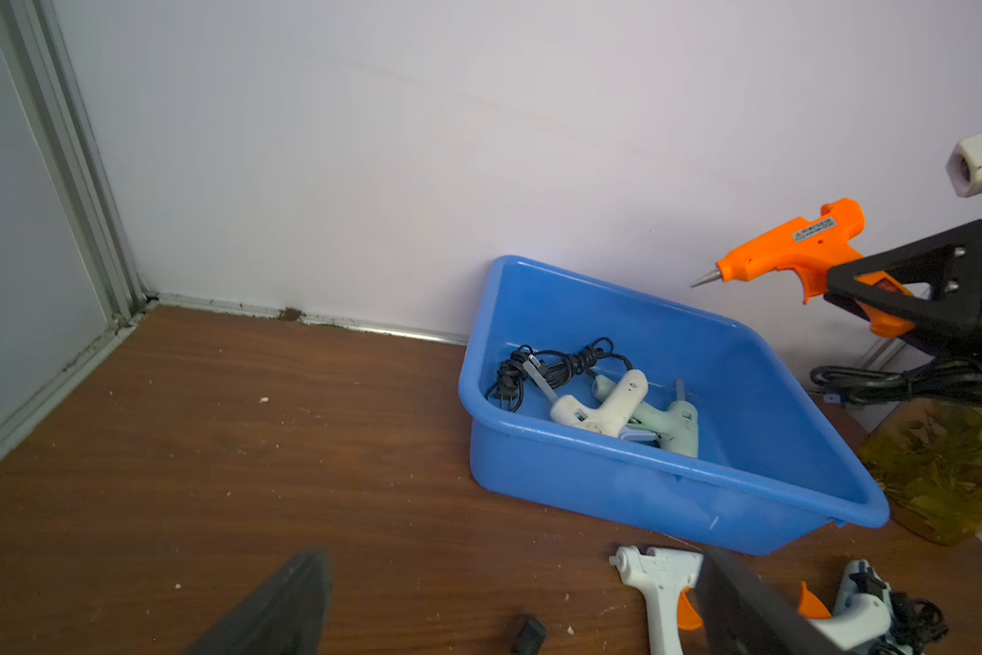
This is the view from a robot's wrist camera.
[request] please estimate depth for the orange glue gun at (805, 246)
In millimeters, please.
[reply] About 309 mm from the camera.
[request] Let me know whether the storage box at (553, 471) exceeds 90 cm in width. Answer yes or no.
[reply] No.
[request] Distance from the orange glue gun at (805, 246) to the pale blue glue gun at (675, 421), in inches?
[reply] Around 9.5 in, point to point.
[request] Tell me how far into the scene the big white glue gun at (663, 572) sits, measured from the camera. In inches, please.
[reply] About 13.7 in.
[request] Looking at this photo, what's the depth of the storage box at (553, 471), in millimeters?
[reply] Looks like 347 mm.
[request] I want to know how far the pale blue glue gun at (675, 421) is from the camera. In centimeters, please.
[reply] It's roughly 48.1 cm from the lens.
